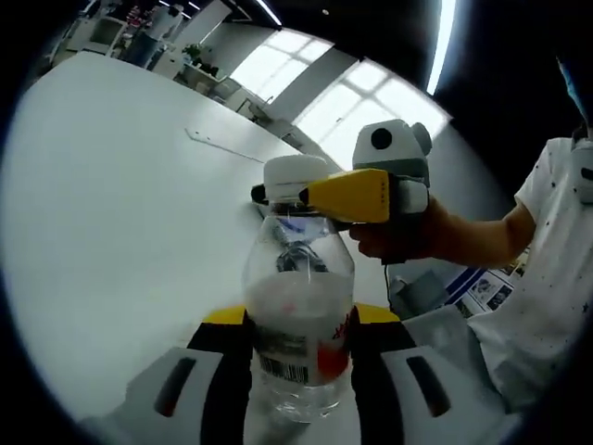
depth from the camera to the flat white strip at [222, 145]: 17.5 in
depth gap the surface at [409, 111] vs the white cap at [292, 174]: 83.2 in
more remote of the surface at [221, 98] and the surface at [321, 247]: The surface at [221, 98]
